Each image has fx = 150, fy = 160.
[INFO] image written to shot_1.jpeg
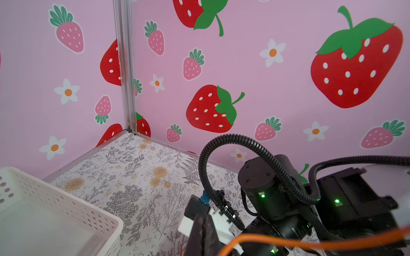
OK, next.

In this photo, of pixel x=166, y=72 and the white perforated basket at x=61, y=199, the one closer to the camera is the white perforated basket at x=61, y=199.
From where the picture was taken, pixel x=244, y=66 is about 45.8 cm away.
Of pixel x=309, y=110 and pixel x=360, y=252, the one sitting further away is pixel x=309, y=110.
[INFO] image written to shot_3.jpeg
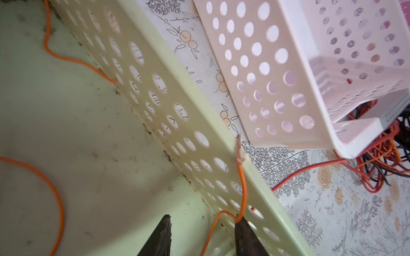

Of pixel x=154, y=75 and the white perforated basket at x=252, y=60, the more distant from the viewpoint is the white perforated basket at x=252, y=60.
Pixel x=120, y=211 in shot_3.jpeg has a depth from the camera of 10.9 cm.
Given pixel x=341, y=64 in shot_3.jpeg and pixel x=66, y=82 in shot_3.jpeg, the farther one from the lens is pixel x=341, y=64 in shot_3.jpeg.
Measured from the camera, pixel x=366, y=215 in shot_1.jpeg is 15.5 cm away.
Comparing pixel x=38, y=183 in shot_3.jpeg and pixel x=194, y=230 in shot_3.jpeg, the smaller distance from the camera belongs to pixel x=38, y=183 in shot_3.jpeg.
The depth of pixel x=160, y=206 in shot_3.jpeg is 12.0 cm.
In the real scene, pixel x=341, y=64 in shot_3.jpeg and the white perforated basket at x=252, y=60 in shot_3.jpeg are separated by 19.5 cm, point to point.
